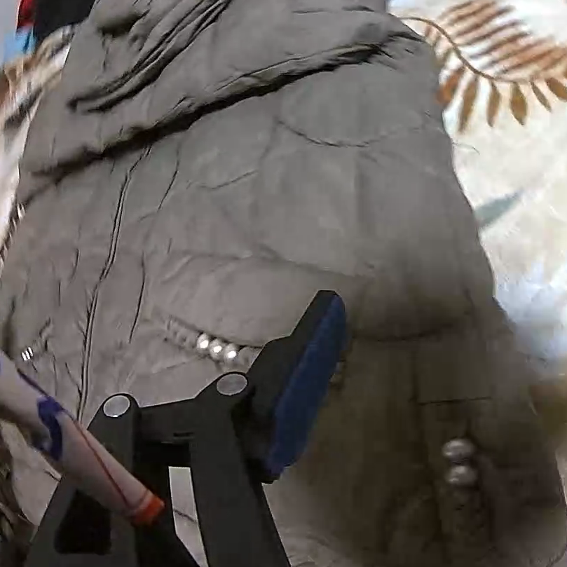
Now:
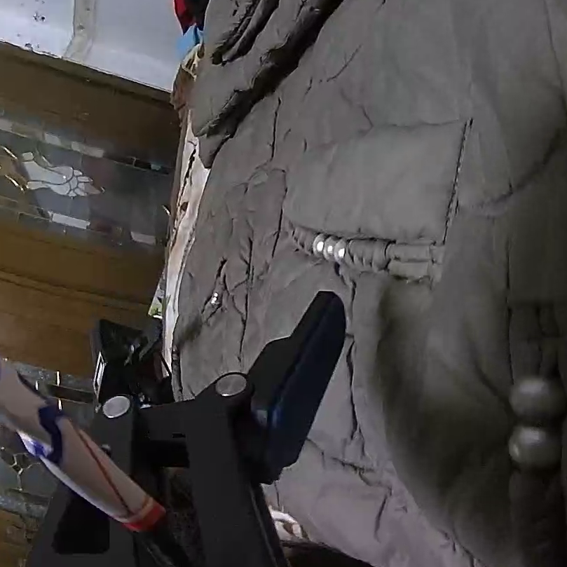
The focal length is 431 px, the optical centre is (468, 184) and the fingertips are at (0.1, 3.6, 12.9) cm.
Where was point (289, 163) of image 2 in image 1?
[149, 252]
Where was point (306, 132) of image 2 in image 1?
[172, 229]
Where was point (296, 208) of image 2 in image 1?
[174, 302]
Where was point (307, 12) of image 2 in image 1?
[184, 107]
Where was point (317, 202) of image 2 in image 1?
[204, 305]
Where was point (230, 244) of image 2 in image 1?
[62, 307]
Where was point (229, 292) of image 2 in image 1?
[57, 357]
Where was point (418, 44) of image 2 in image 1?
[316, 201]
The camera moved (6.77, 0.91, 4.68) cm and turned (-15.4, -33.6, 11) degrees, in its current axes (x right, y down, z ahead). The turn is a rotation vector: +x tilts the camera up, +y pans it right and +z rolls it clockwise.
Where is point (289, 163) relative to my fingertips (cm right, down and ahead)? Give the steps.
Same point in image 1: (149, 252)
Lens distortion: too large to triangulate
Depth by eye ≈ 24.9 cm
Right of the camera ≈ -11.0 cm
Down from the camera ≈ -1.3 cm
Offset = (right, down, depth) − fingertips = (-11.0, -1.3, 24.9) − (0.1, 3.6, 12.9) = (-11.1, -4.9, 12.0) cm
Between the fingers? no
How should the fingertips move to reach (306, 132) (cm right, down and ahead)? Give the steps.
Same point in image 1: (172, 229)
Lens distortion: too large to triangulate
Depth by eye ≈ 24.1 cm
Right of the camera ≈ -9.5 cm
Down from the camera ≈ -3.1 cm
Offset = (right, down, depth) − fingertips = (-9.5, -3.1, 24.1) − (0.1, 3.6, 12.9) = (-9.6, -6.7, 11.2) cm
Between the fingers? no
